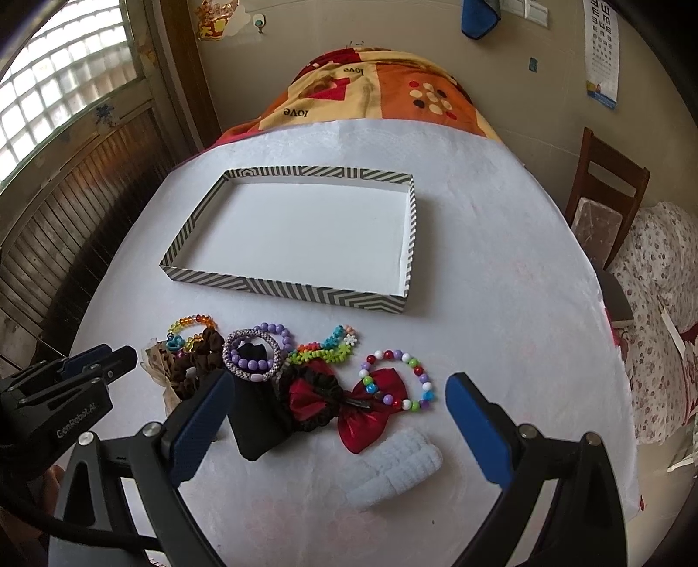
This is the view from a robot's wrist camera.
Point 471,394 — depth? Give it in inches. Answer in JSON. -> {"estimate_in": 3.5}
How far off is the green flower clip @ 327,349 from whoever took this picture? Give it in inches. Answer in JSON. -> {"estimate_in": 10.4}
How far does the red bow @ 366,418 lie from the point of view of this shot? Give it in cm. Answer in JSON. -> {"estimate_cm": 21.6}
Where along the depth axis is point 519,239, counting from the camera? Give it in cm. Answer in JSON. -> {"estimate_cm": 34.0}
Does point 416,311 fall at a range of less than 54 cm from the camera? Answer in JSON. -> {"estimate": true}
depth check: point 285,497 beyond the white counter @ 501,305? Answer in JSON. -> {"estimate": false}
